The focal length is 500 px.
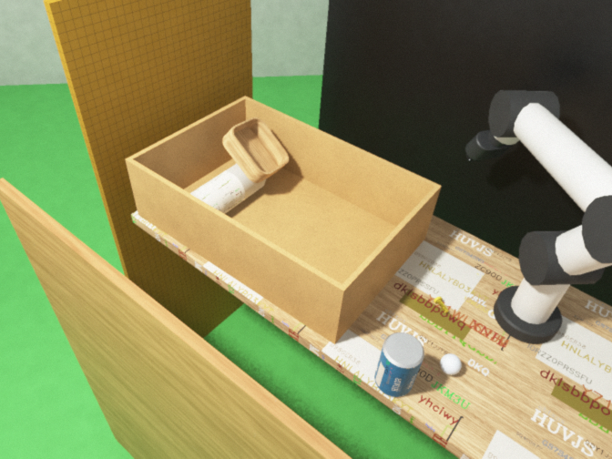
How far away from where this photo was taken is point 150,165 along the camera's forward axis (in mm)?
1188

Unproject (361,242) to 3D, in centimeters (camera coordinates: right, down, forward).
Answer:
(13.6, 3.2, 121.6)

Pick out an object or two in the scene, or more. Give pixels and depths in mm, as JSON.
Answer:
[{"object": "ball", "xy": [450, 364], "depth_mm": 942}, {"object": "tray", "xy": [257, 148], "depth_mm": 1304}, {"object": "can", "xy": [399, 364], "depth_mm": 853}]

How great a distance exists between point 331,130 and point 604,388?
3.761 feet

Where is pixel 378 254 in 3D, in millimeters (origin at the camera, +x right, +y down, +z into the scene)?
(141, 48, 960)

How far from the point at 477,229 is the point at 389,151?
382 millimetres

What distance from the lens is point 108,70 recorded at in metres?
1.11

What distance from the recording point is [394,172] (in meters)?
1.18

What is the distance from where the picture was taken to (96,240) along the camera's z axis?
237.8cm

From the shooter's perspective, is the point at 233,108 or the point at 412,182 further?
the point at 233,108

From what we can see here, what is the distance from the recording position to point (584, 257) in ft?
2.71

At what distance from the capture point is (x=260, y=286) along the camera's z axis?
41.76 inches

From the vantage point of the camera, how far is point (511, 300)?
3.501ft

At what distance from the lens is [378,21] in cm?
141.9

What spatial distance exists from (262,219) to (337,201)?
211 mm

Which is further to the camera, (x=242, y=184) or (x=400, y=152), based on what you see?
(x=400, y=152)

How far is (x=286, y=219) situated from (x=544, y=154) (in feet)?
2.00

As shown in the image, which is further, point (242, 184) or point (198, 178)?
point (198, 178)
